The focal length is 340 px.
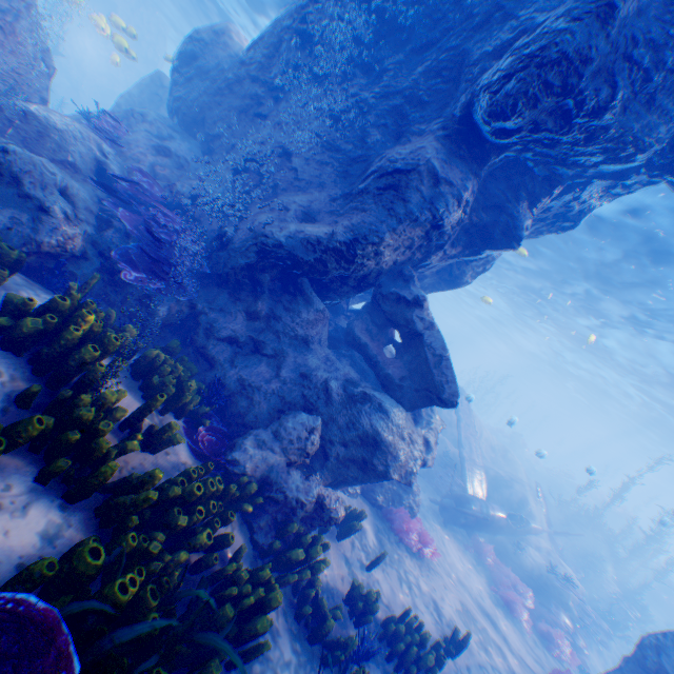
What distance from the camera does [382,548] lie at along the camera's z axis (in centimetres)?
830

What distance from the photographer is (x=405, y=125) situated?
7.57 metres

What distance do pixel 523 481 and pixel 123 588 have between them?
2103cm

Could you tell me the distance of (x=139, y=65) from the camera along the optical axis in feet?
108

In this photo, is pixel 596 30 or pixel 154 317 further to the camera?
pixel 154 317

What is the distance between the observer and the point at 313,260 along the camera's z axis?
6648 mm

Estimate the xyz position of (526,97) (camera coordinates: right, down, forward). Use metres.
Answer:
(2.91, -3.69, 5.20)

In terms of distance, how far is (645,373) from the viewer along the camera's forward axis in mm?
23750

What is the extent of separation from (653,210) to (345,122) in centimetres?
1093

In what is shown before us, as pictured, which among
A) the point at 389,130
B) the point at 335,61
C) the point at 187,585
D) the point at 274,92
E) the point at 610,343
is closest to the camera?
the point at 187,585

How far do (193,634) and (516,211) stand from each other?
8790 mm

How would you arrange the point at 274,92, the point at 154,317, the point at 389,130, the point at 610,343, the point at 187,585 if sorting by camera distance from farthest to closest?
the point at 610,343 → the point at 274,92 → the point at 389,130 → the point at 154,317 → the point at 187,585

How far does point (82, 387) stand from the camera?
3.70 meters

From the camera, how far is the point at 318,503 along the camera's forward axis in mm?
5609

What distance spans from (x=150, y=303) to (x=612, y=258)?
1839 cm

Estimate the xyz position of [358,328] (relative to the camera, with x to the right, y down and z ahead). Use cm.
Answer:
(53, -22, 834)

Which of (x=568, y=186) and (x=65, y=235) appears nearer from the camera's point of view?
(x=65, y=235)

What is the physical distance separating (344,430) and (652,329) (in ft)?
66.1

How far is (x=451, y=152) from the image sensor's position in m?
6.80

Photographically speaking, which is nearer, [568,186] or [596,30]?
[596,30]

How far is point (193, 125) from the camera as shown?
10.9m

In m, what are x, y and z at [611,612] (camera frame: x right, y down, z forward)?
(14.53, 14.58, 17.84)

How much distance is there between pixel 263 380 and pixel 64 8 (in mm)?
41274
